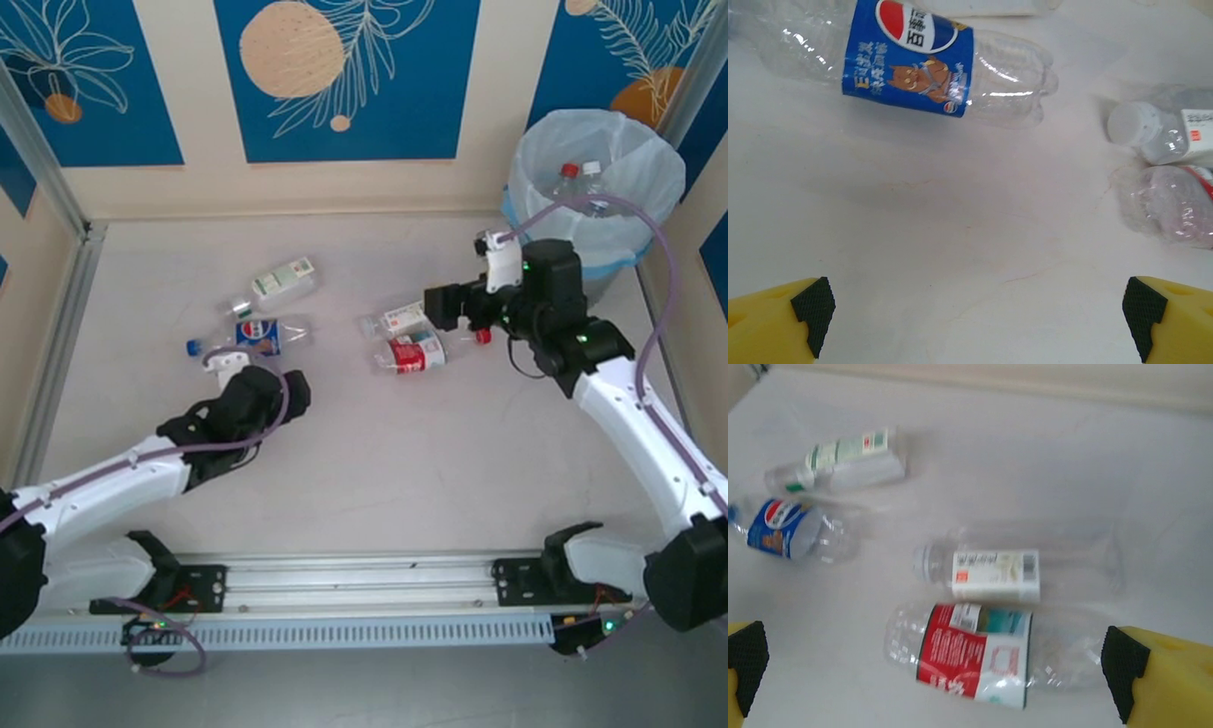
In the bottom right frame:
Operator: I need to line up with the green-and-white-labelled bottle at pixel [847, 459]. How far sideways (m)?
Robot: 0.106 meters to the left
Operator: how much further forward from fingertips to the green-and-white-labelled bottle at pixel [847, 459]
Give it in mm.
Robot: 347 millimeters
